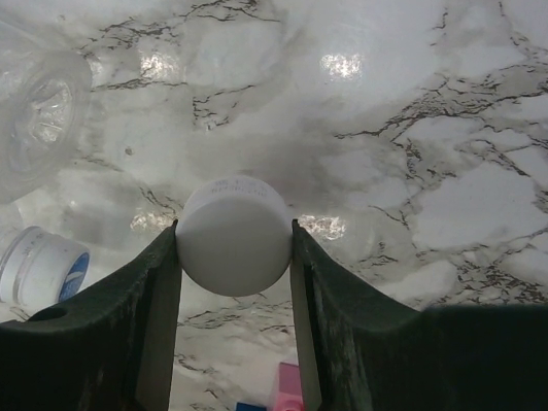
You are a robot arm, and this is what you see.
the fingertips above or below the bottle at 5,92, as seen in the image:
Below.
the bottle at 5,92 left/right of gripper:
Left.
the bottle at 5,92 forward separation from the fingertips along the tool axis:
2cm.
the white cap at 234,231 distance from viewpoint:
13cm.
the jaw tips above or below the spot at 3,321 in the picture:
Above.
